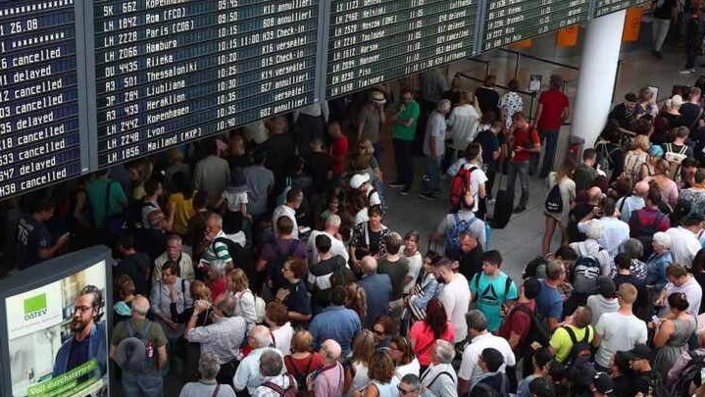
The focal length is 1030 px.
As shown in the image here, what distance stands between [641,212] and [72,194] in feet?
19.0

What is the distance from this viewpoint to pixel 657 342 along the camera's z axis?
823 cm

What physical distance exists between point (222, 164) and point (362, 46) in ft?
8.78

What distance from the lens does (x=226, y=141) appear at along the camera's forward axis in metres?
12.0

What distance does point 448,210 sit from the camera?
12887mm

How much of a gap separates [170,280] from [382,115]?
6725 mm

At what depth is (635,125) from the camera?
492 inches

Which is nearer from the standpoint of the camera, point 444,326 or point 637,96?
point 444,326

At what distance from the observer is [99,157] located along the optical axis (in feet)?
21.1

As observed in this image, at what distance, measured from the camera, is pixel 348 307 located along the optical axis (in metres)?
8.33

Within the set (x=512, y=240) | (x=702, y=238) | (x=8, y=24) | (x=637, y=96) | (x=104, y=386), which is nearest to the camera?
(x=8, y=24)

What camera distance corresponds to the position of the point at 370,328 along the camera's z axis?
868 centimetres

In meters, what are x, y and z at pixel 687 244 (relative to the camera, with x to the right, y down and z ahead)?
(3.10, 0.43, 9.85)

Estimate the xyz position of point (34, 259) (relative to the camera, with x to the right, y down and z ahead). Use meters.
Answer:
(-2.93, 0.56, 9.26)

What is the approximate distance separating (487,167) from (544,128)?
4.75ft

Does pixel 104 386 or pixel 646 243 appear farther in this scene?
pixel 646 243

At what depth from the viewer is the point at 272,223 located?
1014 centimetres

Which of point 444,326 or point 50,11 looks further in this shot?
point 444,326

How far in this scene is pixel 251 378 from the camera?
7.29 m

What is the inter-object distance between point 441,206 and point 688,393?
5.46 metres

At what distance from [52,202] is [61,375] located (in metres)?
2.75

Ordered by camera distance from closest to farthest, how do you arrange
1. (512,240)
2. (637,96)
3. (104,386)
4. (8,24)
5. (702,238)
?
(8,24), (104,386), (702,238), (512,240), (637,96)

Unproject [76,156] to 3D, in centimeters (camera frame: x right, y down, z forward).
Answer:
(-171, -26, 626)
